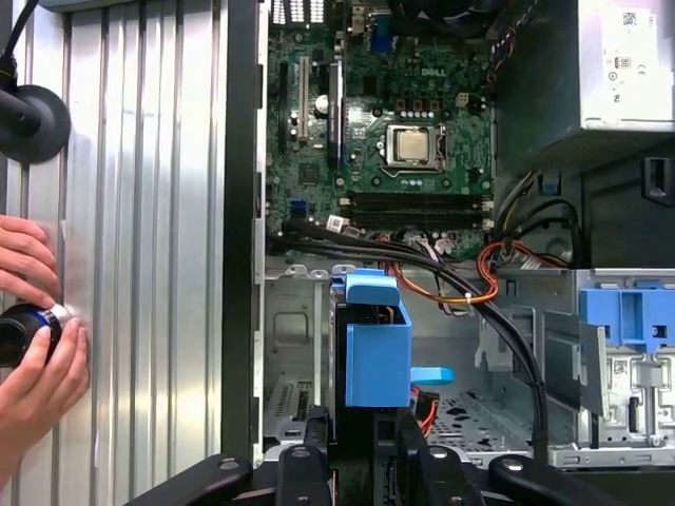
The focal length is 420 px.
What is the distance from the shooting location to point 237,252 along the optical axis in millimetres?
276

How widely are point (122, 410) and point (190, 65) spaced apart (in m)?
0.378

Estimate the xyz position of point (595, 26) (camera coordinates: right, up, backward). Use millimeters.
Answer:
(194, 174, -311)

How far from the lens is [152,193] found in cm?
44.6

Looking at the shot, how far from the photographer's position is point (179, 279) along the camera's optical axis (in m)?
0.444

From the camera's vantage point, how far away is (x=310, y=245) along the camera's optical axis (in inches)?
14.61

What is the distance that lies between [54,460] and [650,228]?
0.620 metres

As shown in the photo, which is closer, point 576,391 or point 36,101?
point 576,391

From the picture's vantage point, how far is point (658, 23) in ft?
1.026

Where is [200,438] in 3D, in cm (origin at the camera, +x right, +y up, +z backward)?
(-14.5, -19.1, -44.0)

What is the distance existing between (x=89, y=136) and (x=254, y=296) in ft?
1.020

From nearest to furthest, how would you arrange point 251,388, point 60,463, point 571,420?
1. point 251,388
2. point 571,420
3. point 60,463

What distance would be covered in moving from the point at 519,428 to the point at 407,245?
18.5 cm

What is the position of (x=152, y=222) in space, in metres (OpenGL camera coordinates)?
(-0.198, 0.038, -0.445)

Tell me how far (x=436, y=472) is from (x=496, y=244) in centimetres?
34.8

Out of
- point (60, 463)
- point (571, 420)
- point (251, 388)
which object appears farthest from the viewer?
point (60, 463)

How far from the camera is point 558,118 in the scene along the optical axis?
0.337 meters

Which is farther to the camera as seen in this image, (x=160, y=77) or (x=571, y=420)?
(x=160, y=77)

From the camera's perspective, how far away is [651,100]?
310 mm

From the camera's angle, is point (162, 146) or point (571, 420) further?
point (162, 146)

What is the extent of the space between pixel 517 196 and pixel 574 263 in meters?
0.099

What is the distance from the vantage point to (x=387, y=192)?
1.433 feet

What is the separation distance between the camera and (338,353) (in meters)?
0.131
